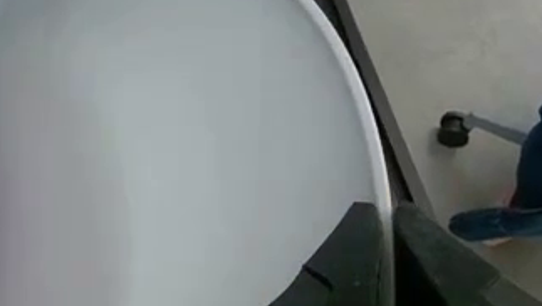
what is distance of the spot at pixel 329,9 to the camera
10.3 inches.
What distance is the spot at pixel 234,152 from the camera at?
5.5 inches.
The spot at pixel 89,247 nearer to the lens than the spot at pixel 289,197? Yes or no?
No.
